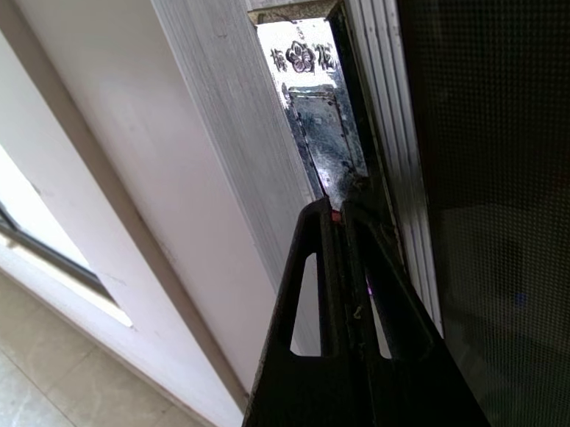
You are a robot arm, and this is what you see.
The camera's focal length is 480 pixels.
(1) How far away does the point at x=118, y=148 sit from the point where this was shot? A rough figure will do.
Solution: I'd estimate 0.71 meters.
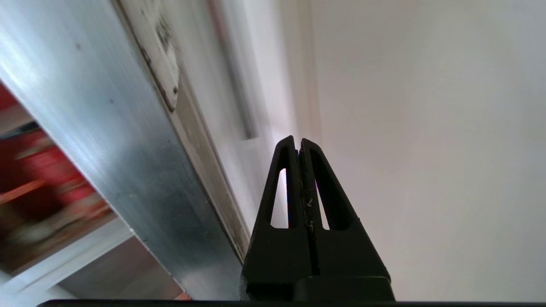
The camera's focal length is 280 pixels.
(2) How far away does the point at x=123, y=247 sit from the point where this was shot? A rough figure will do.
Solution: I'd estimate 0.66 meters.
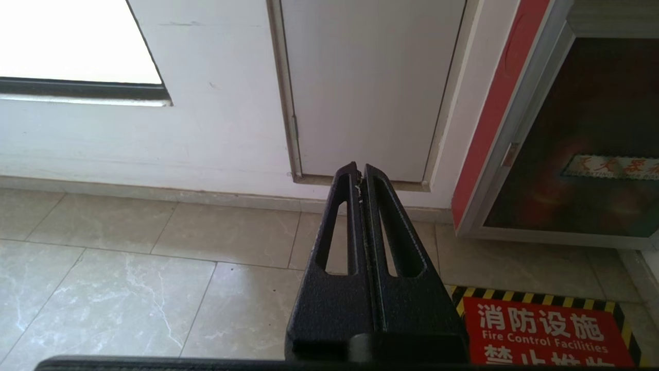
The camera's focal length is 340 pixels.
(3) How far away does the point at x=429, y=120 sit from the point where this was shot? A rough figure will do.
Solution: I'd estimate 1.13 meters.
